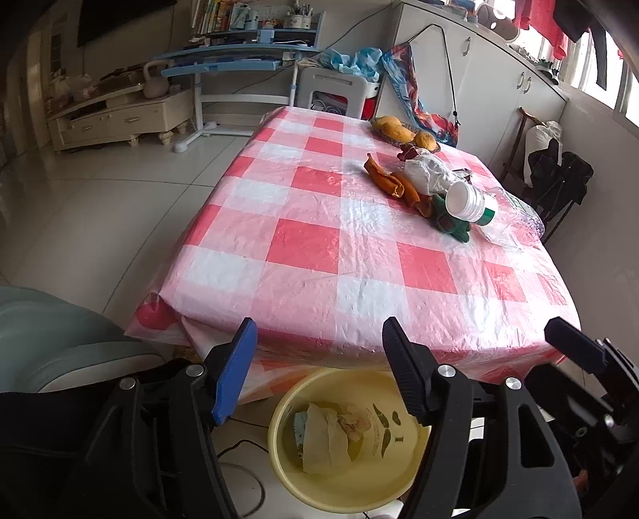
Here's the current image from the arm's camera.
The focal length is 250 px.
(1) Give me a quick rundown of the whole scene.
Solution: Indoor room with a table under a checkered plastic cover, holding a few food-like items, a white tub on its side and some crumpled plastic. A basin with some scraps in it sits below the near edge, between black gripper parts. Cabinets, a small desk and a low drawer unit are in the background.
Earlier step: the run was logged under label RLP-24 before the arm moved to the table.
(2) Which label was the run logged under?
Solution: The run was logged under RLP-24.
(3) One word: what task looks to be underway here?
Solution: Cleaning
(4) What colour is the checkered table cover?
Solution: Red/pink and white
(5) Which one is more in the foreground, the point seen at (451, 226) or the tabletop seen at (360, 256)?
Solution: the tabletop
